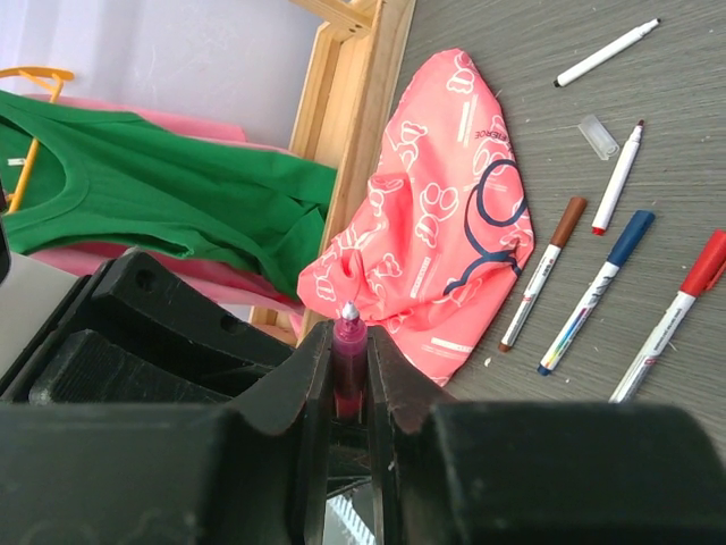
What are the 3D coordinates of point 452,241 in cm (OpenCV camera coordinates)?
(9.0, -3.4, 42.1)

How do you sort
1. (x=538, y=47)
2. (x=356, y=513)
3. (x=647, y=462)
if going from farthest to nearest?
1. (x=356, y=513)
2. (x=538, y=47)
3. (x=647, y=462)

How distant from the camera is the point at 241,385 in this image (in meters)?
0.162

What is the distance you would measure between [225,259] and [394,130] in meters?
0.260

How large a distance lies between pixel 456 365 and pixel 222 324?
0.294 m

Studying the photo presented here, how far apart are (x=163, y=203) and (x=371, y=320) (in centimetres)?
29.9

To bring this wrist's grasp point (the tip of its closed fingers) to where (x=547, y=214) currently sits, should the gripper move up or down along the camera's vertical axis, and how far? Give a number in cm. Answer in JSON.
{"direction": "up", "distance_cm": 7.2}

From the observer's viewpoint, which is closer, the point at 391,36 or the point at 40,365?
the point at 40,365

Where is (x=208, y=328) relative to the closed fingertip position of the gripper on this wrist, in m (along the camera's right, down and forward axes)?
(-0.050, 0.000, 0.005)

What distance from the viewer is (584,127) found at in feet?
1.167

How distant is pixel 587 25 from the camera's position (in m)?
0.382

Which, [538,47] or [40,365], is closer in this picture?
[40,365]

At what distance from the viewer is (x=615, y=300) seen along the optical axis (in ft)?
1.047

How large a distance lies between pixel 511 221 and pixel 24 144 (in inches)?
21.92

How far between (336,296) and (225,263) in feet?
0.612

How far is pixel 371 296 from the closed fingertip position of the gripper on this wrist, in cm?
34.7

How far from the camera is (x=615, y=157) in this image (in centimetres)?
33.8

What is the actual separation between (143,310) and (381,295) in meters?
0.348

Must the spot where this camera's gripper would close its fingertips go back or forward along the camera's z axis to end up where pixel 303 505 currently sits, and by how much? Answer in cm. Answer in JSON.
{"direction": "back", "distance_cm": 8.2}

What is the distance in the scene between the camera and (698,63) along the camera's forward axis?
11.89 inches

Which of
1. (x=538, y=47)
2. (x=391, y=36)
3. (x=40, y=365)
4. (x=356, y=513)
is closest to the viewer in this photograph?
(x=40, y=365)

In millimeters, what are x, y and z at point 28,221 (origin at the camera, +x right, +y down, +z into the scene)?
(-321, -54, 431)

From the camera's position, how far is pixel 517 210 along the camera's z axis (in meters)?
0.394

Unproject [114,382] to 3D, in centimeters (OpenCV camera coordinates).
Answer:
(-6.9, 3.0, 12.6)

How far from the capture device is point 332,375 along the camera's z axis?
126 mm

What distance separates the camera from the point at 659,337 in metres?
0.282

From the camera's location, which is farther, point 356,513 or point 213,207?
point 213,207
